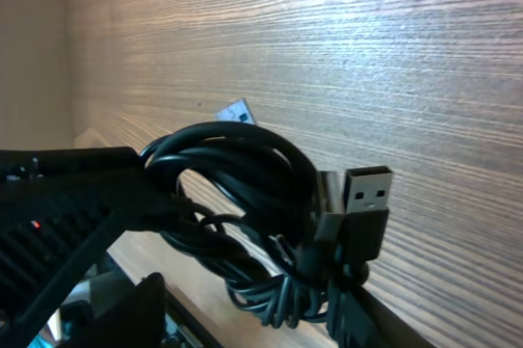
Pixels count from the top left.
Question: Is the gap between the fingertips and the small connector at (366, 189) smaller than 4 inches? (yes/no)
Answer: yes

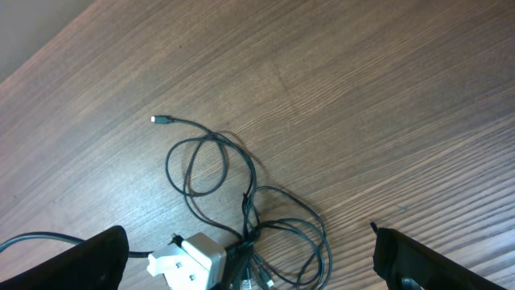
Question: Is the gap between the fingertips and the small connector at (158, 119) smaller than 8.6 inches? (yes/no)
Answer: no

